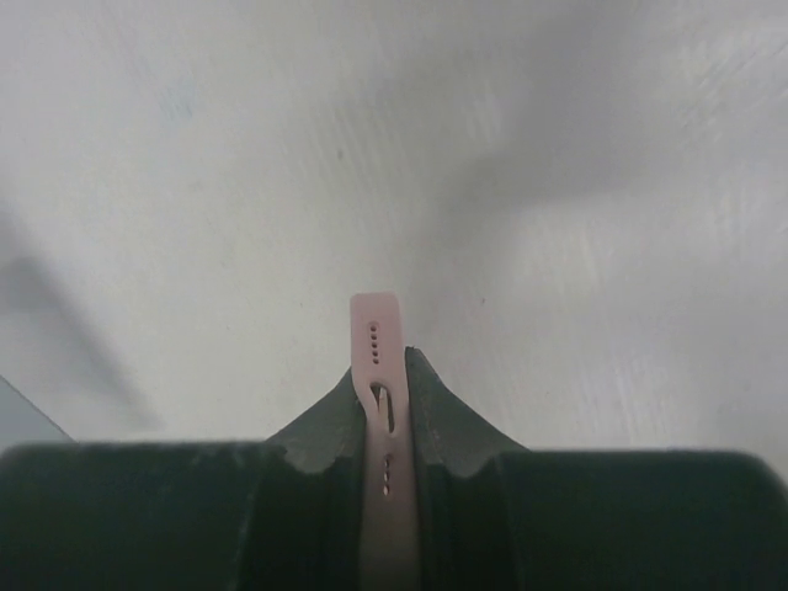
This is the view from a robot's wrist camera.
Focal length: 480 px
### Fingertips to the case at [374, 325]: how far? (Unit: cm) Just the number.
3.5

